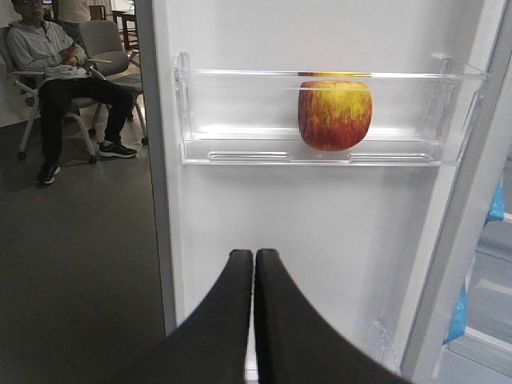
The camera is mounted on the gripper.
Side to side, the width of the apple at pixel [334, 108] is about 0.065 m.
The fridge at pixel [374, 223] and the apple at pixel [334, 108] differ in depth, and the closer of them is the apple.
